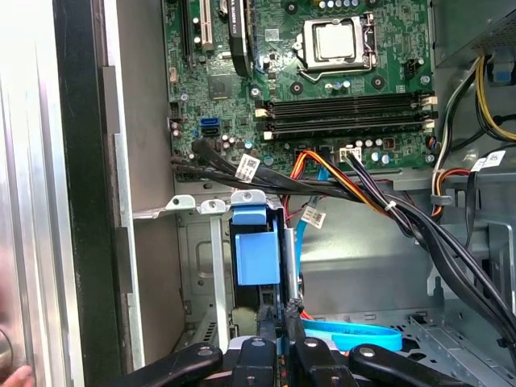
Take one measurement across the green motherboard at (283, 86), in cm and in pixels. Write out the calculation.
True size ≈ 24.5 cm
Opposite edges: (169, 86), (431, 86)
Size in pixels = 431 − 169 = 262 px
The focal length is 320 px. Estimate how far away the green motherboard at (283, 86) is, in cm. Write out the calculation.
Distance from the camera = focal length × true size / size in pixels = 320 × 24.5 / 262 = 29.9 cm
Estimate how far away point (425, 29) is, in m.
0.294
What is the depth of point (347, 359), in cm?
10.7
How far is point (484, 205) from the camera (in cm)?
23.4
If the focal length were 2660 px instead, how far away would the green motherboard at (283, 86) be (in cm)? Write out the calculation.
Distance from the camera = focal length × true size / size in pixels = 2660 × 24.5 / 262 = 248.7 cm
